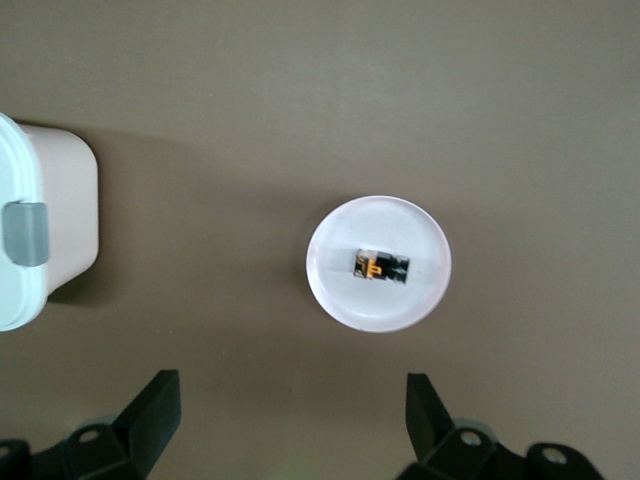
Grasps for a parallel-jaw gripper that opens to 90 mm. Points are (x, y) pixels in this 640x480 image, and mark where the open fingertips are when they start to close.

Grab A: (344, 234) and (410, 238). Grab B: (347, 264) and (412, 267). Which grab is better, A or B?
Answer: B

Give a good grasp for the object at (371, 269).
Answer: [[377, 280], [382, 245]]

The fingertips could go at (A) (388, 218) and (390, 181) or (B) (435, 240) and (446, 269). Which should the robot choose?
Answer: A

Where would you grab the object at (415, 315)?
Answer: [[424, 255], [457, 255]]

